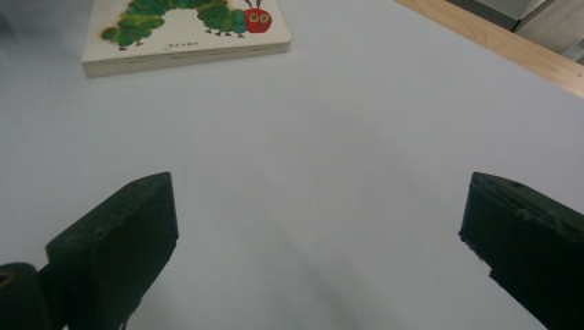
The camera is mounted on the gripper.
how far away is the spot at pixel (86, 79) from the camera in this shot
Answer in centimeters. Somewhere near 25.1 cm.
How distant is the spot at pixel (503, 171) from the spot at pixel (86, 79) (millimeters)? Close to 339 mm.
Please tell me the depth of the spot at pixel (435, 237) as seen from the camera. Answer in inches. Its depth is about 7.3 in.
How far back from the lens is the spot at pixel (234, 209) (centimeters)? Looks like 19.0 cm.
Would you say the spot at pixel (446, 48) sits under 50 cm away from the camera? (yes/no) Yes
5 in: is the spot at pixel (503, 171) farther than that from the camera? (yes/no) Yes
